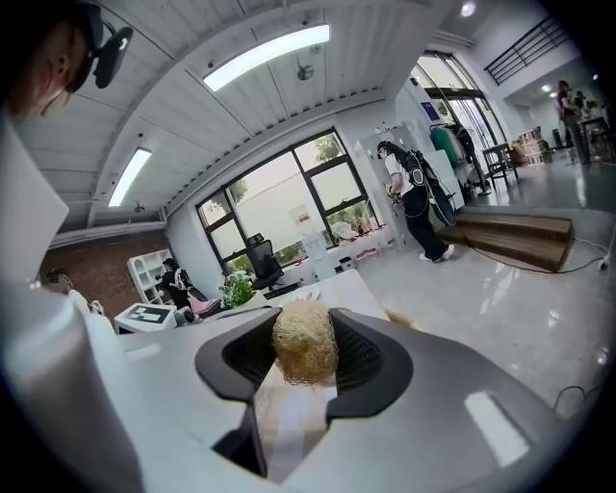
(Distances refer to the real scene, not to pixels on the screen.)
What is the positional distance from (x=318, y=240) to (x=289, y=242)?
2.660 feet

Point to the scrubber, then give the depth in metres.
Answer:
(304, 344), 0.077 metres

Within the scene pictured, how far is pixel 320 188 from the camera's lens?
2.664 meters

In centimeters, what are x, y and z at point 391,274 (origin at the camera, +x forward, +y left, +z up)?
(165.9, -106.1, -43.3)

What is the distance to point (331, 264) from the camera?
7.513 ft

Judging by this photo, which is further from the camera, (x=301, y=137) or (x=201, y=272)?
(x=201, y=272)

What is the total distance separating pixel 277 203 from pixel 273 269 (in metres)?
1.282

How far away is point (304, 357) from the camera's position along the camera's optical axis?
7.6cm

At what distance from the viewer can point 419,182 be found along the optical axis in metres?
1.209

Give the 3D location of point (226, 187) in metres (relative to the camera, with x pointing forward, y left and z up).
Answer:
(2.851, 1.759, 1.169)

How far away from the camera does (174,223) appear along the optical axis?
278.8 centimetres

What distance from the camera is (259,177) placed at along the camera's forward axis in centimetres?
277.0

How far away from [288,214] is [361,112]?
2.432m

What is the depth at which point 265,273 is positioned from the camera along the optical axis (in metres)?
2.494

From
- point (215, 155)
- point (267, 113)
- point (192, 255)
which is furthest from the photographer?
point (192, 255)

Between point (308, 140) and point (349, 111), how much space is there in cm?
97.1

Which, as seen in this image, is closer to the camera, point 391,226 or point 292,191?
point 391,226

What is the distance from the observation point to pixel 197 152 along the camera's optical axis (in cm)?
186.1
